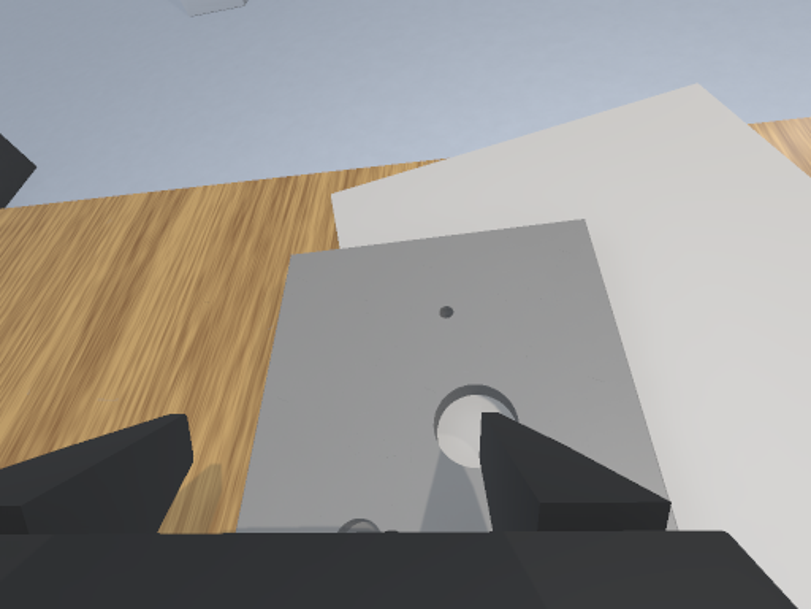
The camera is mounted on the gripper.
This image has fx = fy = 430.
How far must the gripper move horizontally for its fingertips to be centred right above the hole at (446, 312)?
0.07m

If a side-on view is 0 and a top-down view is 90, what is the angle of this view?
55 degrees

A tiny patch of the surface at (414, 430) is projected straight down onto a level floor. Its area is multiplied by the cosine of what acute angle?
0 degrees

